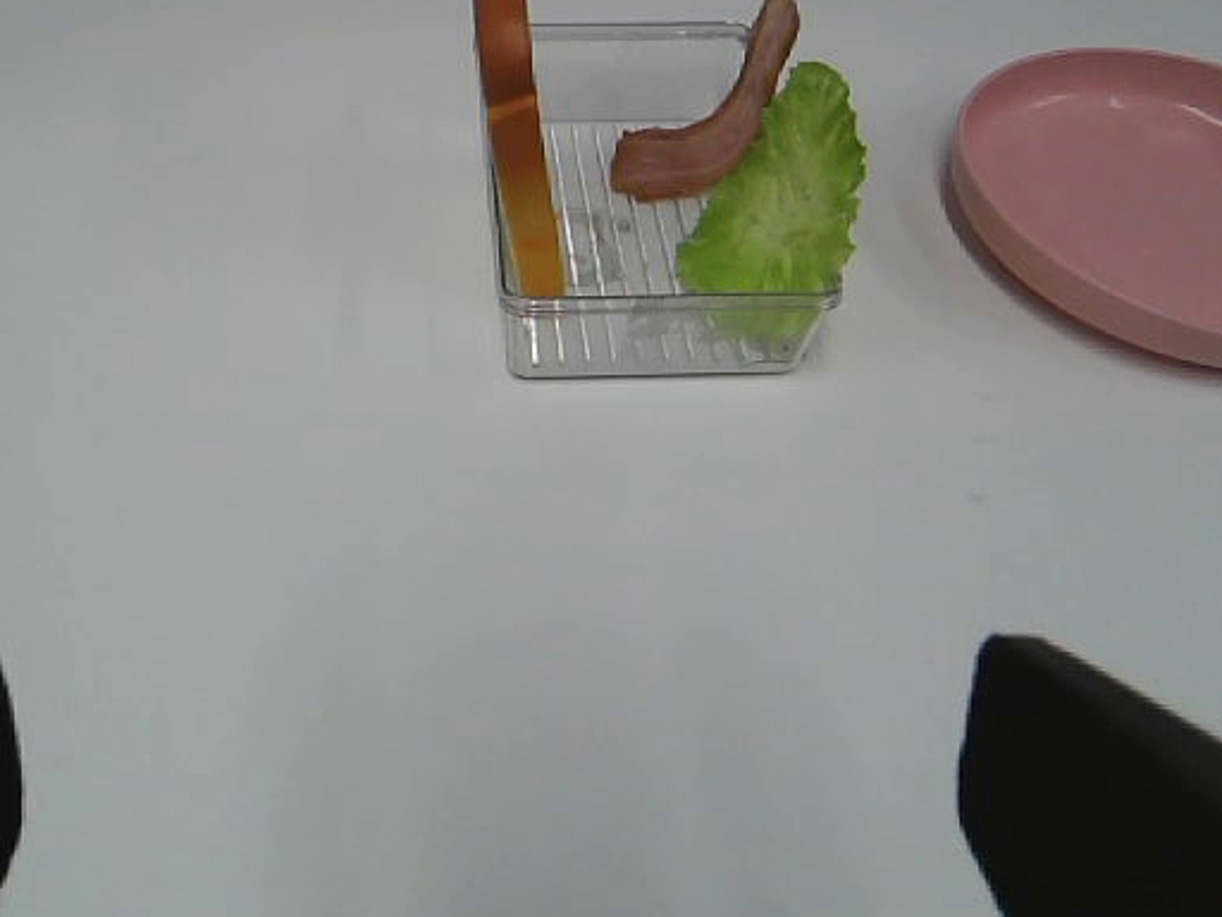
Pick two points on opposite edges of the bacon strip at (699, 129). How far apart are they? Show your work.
Real span ≈ 10.1 cm
Endpoints: (633, 195), (799, 30)
Apparent span = √((799 - 633)² + (195 - 30)²) = 234 px
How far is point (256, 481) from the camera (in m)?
0.44
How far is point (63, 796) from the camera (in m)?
0.36
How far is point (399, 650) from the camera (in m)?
0.40
